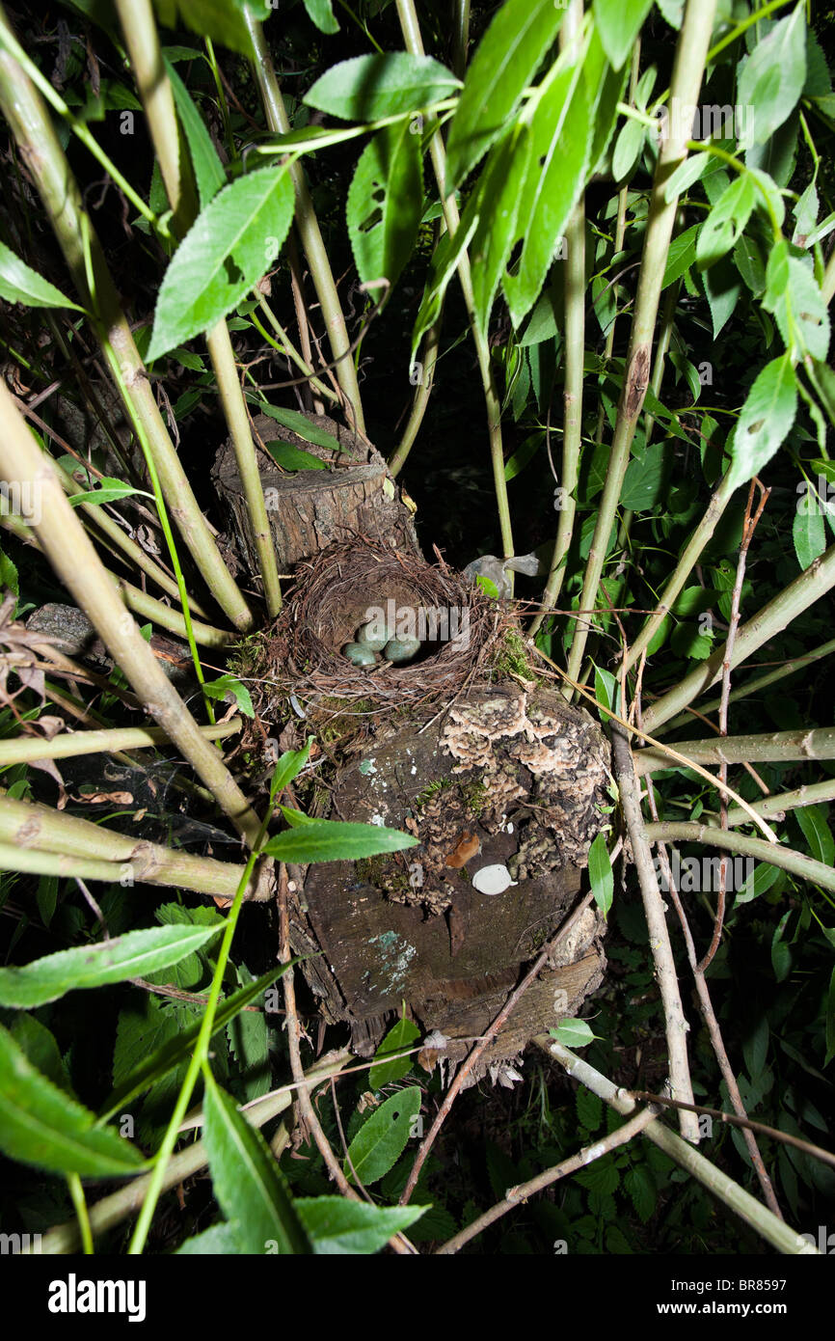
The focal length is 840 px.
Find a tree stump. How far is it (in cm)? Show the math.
Pixel: (313, 495)
Edge pixels: (215, 481), (411, 511)
Size in the image = sqrt((411 - 215)^2 + (511 - 481)^2) = 198 px
Real size ≈ 14.2 cm
Depth = focal length * real size / size in the image = 840 * 14.2 / 198 = 60.2 cm
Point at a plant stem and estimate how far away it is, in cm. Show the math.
Pixel: (309, 226)
Edge pixels: (244, 9), (361, 430)
Size in the image = sqrt((361 - 244)^2 + (430 - 9)^2) = 437 px
Real size ≈ 29.8 cm
Depth = focal length * real size / size in the image = 840 * 29.8 / 437 = 57.3 cm
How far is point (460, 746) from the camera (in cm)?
49.9
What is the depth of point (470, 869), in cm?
51.0
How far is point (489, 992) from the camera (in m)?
0.503
